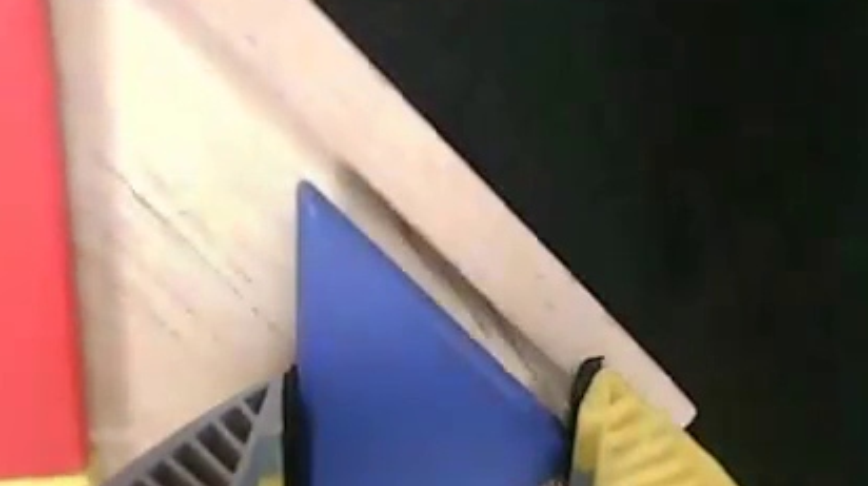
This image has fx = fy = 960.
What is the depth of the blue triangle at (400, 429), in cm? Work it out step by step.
True size ≈ 3.2 cm
Edge pixels: (309, 430), (559, 428)
Size in pixels = √((559 − 309)² + (430 − 428)²) = 250 px
Distance = focal length × true size / size in pixels = 960 × 3.2 / 250 = 12.3 cm
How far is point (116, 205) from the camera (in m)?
0.116
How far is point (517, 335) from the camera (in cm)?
13.4
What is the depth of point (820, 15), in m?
0.130
